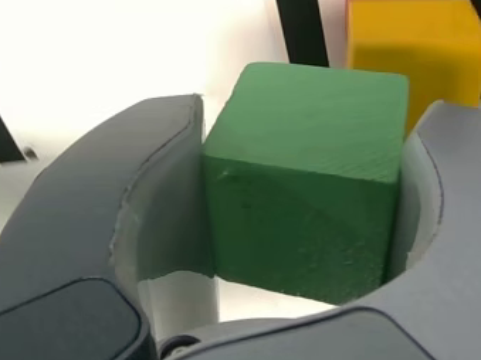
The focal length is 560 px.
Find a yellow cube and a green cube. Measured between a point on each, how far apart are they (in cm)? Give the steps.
Yellow cube: at (447, 58), depth ≈ 16.4 cm
Green cube: at (301, 150), depth ≈ 10.5 cm
Difference across the image ≈ 6.1 cm
Depth difference = 16.4 - 10.5 = 5.9 cm
Straight-line distance = √(difference across the image² + depth difference²) = √(6.1² + 5.9²) = 8.5 cm
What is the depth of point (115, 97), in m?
0.296
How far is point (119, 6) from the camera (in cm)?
26.5
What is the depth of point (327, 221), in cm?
10.6
